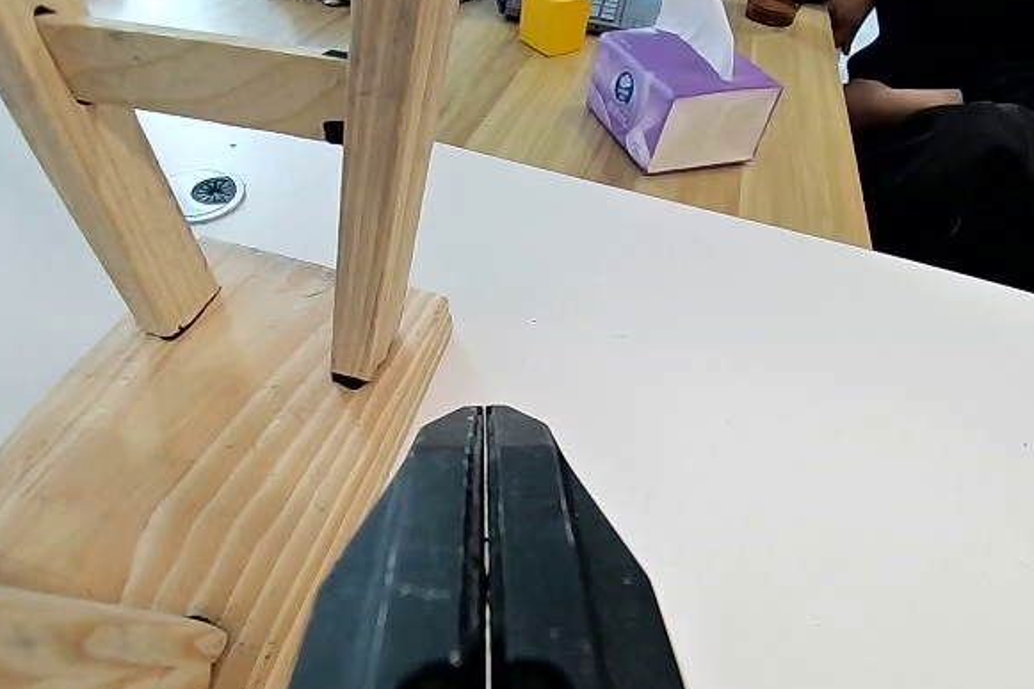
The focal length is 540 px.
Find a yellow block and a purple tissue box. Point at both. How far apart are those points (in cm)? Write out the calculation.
Yellow block: pixel (554, 18), depth ≈ 53.0 cm
Purple tissue box: pixel (678, 102), depth ≈ 38.2 cm
Gap across the image ≈ 17.7 cm
Depth gap = 53.0 - 38.2 = 14.8 cm
Distance = sqrt(gap across the image^2 + depth gap^2) = sqrt(17.7^2 + 14.8^2) = 23.1 cm
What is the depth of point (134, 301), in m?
0.218
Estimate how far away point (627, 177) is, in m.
0.422
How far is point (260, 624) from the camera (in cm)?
16.6
